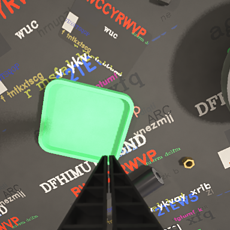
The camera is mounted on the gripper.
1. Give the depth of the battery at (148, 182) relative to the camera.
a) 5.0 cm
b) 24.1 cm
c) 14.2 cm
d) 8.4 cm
b
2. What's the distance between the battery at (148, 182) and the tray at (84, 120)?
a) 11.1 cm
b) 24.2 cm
a
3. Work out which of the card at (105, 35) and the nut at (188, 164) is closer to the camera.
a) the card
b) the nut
a
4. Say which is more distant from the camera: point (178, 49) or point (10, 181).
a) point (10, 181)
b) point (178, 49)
a
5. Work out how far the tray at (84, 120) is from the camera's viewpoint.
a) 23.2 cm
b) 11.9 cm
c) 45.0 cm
a
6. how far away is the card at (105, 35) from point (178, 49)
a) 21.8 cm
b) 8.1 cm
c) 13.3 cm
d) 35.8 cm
b
